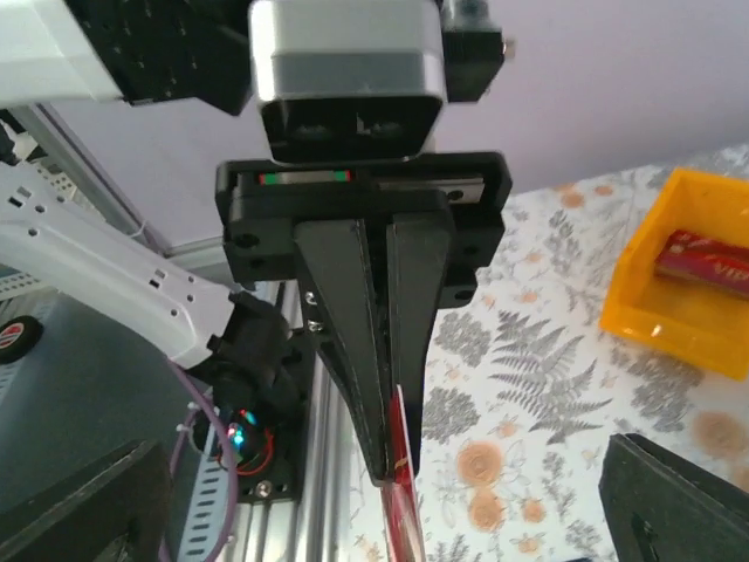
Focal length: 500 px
1. does the gripper need to shift left to line up with the orange bin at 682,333
1. No
2. Yes
1. No
2. From the end effector's own viewpoint, up or down to point at the red credit card at 404,532?
1. down
2. up
1. down
3. How far is the red credit card at 404,532 displaced sideways from the gripper fingers?
right 0.4 centimeters
4. Forward gap along the tool axis between gripper tips and the orange bin?
1. 130.8 centimeters
2. 30.3 centimeters
3. 62.9 centimeters
2. 30.3 centimeters
5. What's the z-distance of the red credit card at 404,532 from the camera?
1. 13.7 centimeters
2. 6.6 centimeters
1. 13.7 centimeters
